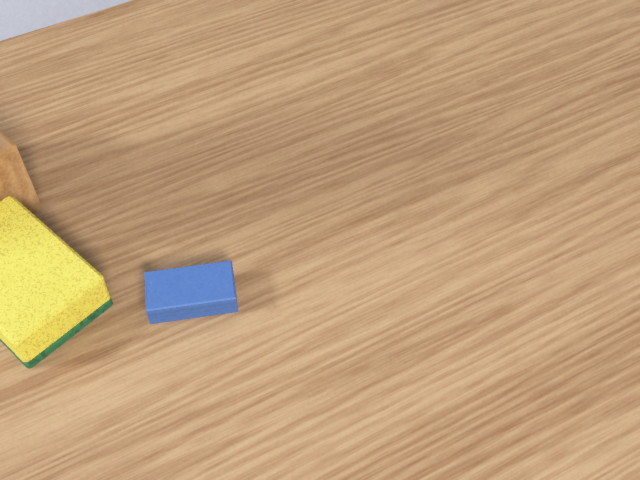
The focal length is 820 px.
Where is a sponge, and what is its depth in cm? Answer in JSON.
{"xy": [42, 287], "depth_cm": 45.8}
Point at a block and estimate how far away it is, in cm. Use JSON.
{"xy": [190, 292], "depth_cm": 47.2}
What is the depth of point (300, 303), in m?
0.48
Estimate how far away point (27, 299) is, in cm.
45.4
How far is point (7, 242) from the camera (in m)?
0.48
